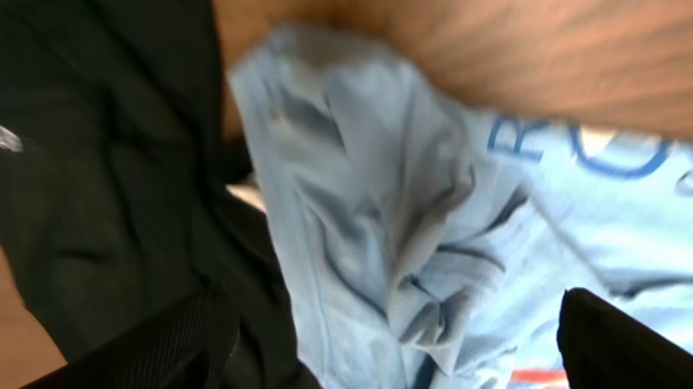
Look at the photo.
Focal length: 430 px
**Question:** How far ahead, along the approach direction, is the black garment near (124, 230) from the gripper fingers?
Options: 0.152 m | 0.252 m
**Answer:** 0.152 m

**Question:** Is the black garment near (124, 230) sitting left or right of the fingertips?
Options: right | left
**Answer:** left

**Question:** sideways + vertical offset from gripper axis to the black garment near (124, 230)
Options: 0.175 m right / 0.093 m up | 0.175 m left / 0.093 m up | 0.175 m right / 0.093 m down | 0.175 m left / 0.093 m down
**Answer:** 0.175 m left / 0.093 m down

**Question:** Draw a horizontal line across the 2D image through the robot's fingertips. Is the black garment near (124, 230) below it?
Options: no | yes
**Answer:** no

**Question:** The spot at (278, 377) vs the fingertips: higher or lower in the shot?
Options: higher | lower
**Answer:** lower

